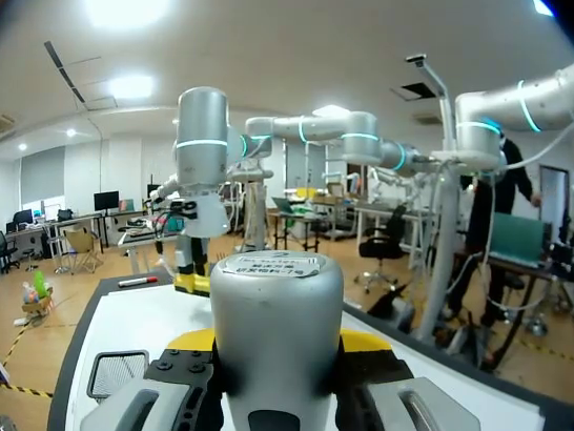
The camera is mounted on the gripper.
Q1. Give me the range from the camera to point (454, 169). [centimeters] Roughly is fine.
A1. 74 centimeters.

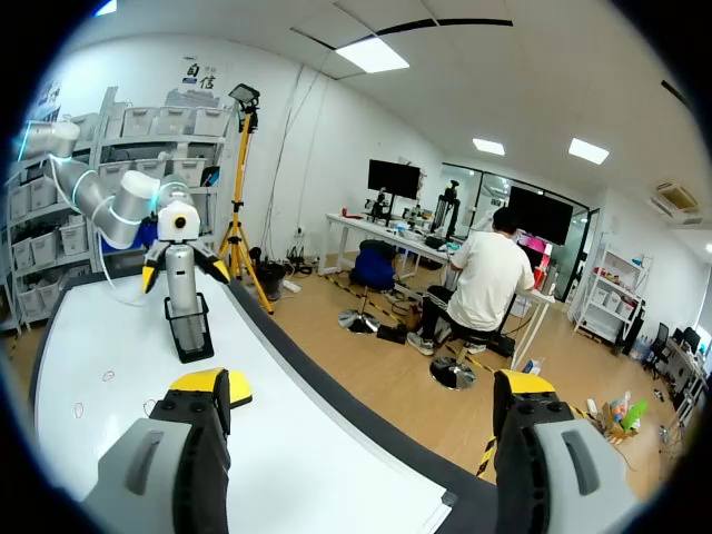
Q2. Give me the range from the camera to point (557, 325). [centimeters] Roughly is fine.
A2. 274 centimeters.

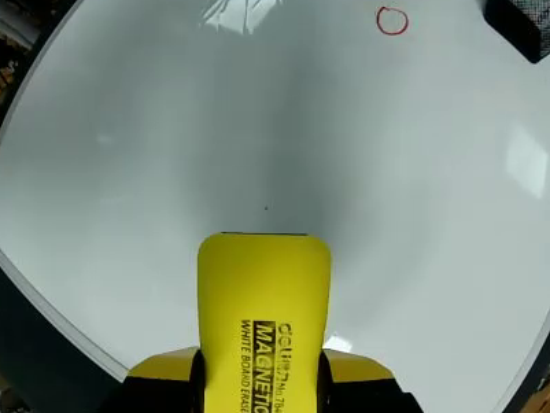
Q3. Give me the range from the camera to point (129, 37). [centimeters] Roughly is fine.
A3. 20 centimeters.

